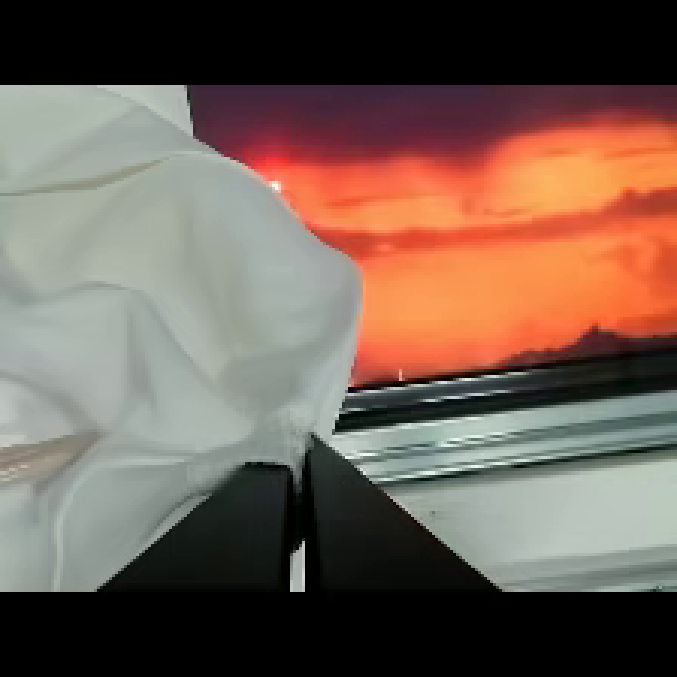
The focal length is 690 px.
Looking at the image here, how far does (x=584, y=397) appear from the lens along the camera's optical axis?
1.514ft

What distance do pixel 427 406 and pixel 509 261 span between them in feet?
0.35

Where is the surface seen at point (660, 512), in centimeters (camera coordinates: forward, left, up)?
(47.4, -25.0, -9.4)

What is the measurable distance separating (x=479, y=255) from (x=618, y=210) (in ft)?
0.29

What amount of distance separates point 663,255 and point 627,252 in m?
0.02

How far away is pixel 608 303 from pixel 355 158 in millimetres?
189

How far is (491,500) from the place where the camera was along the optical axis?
0.47 m

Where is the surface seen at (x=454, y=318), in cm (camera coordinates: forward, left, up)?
(44.7, -10.4, 3.6)

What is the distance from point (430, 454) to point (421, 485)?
22 mm

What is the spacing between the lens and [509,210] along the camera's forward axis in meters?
0.43

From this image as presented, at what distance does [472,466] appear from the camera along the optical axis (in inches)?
18.47

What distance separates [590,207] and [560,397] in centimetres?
12.3

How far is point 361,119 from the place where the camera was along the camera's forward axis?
415 mm

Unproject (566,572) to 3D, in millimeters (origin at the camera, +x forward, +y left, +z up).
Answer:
(480, -189, -138)

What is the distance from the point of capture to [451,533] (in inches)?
18.64

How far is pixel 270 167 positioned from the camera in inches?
16.54

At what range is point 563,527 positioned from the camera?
0.47 meters

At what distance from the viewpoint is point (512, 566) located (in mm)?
477
